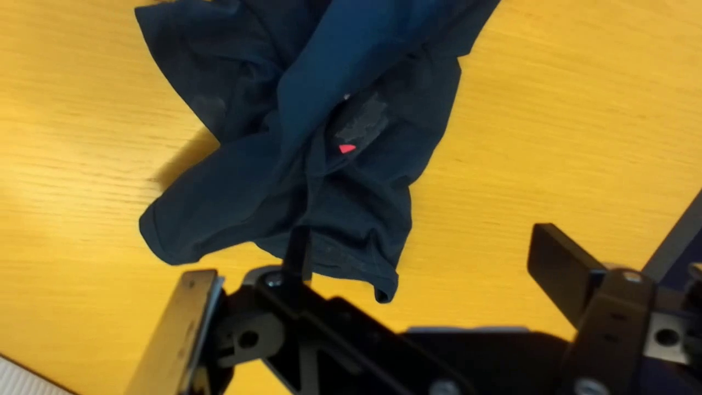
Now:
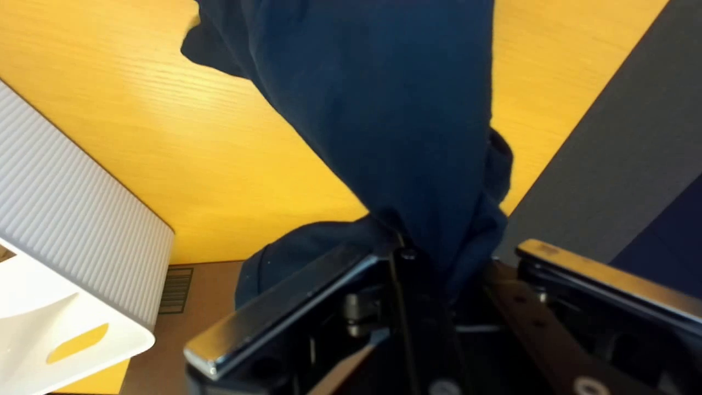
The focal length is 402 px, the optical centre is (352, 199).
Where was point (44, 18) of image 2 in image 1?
[21, 272]
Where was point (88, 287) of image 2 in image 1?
out of view
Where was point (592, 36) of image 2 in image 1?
[639, 211]
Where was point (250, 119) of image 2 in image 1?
hidden
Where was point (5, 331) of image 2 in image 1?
out of view
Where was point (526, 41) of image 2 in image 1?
[571, 223]
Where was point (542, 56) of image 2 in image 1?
[588, 234]
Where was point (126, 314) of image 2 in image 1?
out of view
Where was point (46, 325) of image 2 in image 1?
out of view
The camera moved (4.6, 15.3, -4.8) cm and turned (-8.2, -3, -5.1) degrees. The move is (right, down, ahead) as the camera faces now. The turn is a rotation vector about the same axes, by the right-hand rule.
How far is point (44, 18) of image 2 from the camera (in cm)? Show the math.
In image 1: (21, 272)
Lens distortion: small
With the camera's turn undone = (21, 272) rotated by (8.2, 3, 5.1) degrees = (56, 185)
Parallax in y = 185 - 18 = 167 px
Pixels from centre = 185 - 199 = -14 px
Depth = (focal length * move down - pixels from centre * move ahead) / parallax = (402 * 15.3 - (-14) * (-4.8)) / 167 = (6150.6 - 67.2) / 167 = 6083.4 / 167 = 36.4 cm
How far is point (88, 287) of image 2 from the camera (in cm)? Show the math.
In image 1: out of view, so can't triangulate
Estimated depth ~ 39.0 cm
